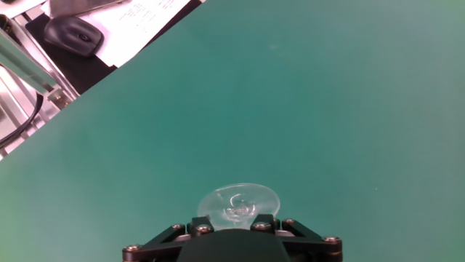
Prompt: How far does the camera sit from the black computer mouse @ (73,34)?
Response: about 55.3 centimeters

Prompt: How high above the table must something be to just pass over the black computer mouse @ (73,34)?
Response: about 3.2 centimeters

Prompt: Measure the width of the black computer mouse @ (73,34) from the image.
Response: about 6.1 centimeters

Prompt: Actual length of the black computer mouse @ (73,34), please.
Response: about 9.9 centimeters

